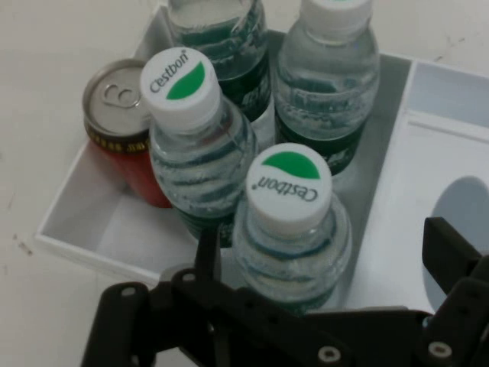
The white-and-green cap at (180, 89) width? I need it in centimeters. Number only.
3.1
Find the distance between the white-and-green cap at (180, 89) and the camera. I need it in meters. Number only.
0.190
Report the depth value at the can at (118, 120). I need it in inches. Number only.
10.6
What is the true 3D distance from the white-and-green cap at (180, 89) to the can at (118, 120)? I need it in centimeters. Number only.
9.1
